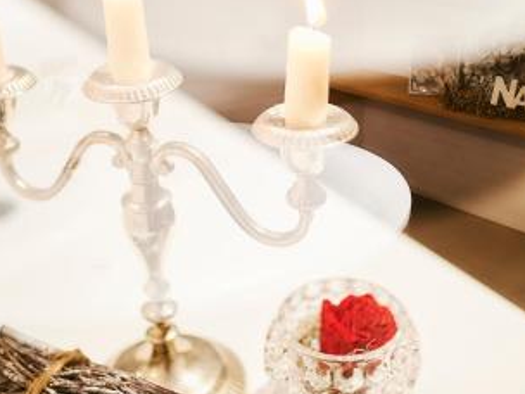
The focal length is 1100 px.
How far is the white candle located at column 125, row 18 from where the picture was taken?
Answer: 61.1 centimeters.
For this image, determine the depth of pixel column 363, row 33.
Answer: 92.6 centimeters.
how far away is the glass bowl located at column 339, row 372 from the camera in this shot
Answer: 66.4 centimeters.
Find the depth of the candelabra arm located at column 234, row 206.
Answer: 65.5 centimeters.
Give the depth of the three-arm candelabra located at column 158, row 209 relative to the camera.
Answer: 71.1 centimeters.
The candelabra stem located at column 149, row 223 closer than 120 centimeters to the lens?
Answer: Yes.
